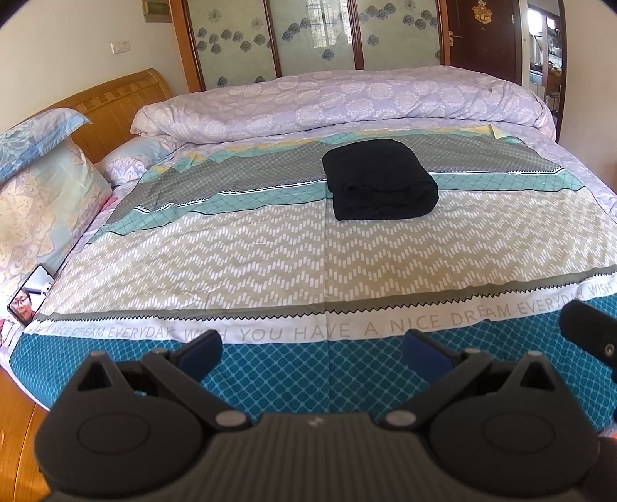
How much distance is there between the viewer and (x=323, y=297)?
36.2cm

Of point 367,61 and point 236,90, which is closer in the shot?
point 236,90

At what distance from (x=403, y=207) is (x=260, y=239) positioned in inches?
9.80

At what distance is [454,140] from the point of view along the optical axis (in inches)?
27.54

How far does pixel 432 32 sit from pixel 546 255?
2.107 meters

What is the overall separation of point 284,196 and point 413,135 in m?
0.443

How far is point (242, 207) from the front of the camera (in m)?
0.572

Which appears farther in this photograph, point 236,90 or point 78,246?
point 236,90

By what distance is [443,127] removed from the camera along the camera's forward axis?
80.8 centimetres

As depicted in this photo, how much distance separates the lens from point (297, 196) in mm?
575

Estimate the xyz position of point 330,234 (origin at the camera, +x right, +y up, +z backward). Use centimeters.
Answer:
(2.4, 5.0, -46.2)

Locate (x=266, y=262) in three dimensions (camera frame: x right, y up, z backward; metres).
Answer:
(-0.075, 0.004, -0.433)

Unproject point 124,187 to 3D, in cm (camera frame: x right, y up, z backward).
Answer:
(-67.2, 27.6, -82.5)

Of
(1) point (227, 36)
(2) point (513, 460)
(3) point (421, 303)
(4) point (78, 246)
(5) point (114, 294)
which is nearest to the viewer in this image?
(2) point (513, 460)

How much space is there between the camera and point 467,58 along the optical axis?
5.522ft

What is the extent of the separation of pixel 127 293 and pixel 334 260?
358 mm

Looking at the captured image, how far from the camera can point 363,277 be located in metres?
0.379

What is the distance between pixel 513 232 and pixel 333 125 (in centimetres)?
78.1

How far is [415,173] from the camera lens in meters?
0.457

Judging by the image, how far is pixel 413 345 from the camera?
12.4cm

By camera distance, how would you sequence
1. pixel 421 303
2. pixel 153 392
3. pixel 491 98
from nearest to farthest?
pixel 153 392
pixel 421 303
pixel 491 98

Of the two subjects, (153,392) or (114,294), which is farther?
(114,294)

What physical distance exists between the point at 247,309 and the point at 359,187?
25.2 centimetres
